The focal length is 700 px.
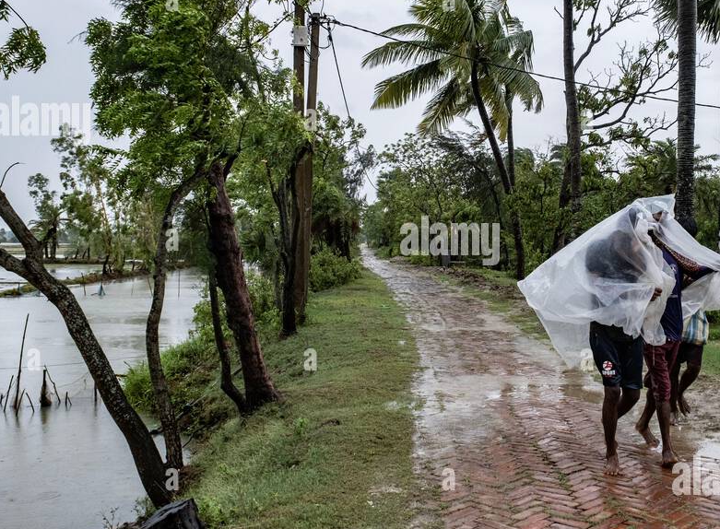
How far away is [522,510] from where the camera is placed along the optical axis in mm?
5067

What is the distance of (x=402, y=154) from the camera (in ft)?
133

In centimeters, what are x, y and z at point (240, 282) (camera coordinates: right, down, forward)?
(-168, 26, 1033)

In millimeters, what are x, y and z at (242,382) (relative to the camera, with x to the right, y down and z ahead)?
(-1912, 1964, 11939)

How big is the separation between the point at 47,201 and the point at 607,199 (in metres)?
69.0

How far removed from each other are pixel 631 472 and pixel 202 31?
579cm

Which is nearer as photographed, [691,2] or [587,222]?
[691,2]

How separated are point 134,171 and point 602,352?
4904 mm

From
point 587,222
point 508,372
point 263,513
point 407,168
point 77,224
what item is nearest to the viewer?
point 263,513

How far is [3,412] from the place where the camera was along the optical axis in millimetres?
15649

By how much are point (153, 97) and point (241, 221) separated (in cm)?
1437

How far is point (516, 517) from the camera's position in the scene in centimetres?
494

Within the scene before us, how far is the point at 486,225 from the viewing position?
3204 cm

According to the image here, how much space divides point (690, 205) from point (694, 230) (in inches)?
64.2

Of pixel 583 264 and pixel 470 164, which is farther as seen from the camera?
pixel 470 164

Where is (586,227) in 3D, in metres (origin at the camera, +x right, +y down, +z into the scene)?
(5.95, -0.99, 17.79)

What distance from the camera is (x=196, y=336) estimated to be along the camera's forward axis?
2187 centimetres

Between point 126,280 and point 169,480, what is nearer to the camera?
point 169,480

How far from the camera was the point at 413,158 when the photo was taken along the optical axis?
127ft

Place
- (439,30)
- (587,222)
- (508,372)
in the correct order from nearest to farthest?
(508,372) < (587,222) < (439,30)

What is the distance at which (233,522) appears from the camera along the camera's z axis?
572 centimetres

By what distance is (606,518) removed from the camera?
4738 millimetres

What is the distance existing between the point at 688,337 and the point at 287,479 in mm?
3925
